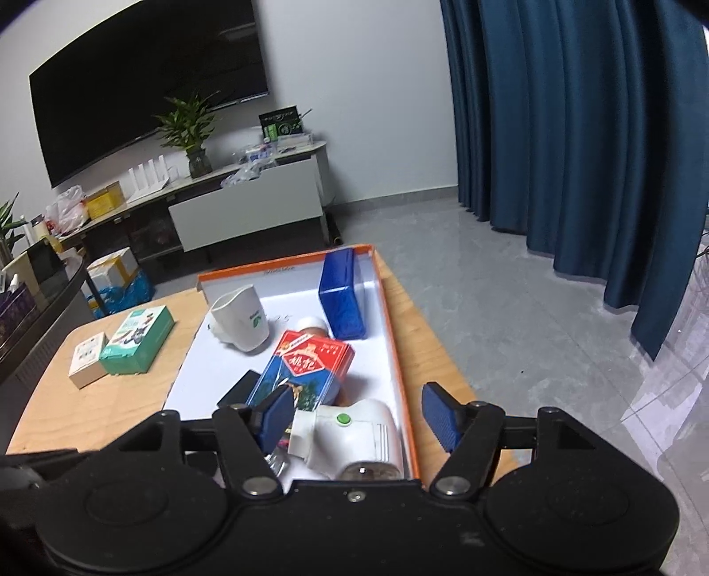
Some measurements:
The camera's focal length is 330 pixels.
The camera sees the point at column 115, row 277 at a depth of 1076mm.
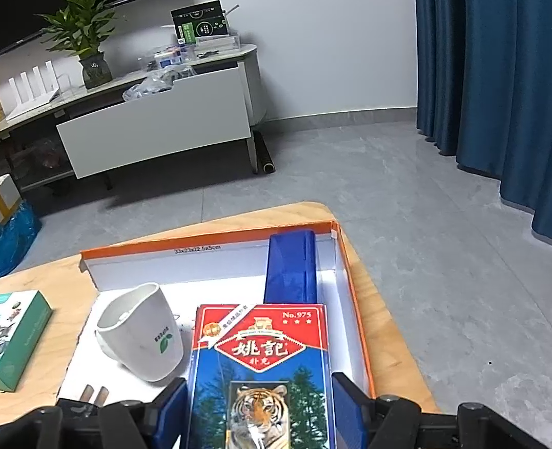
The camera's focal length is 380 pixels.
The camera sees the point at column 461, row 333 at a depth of 686mm.
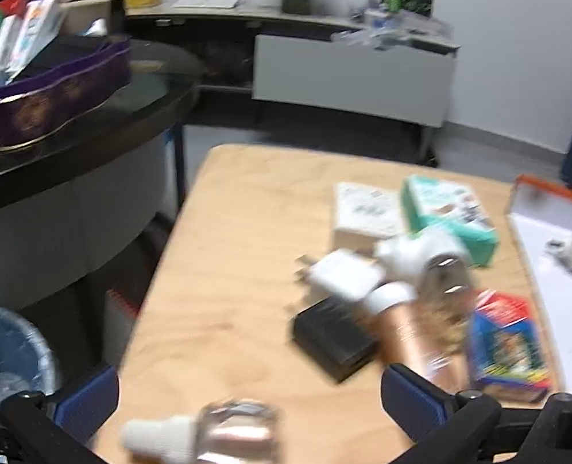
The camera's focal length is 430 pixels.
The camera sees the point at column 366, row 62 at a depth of 1172mm.
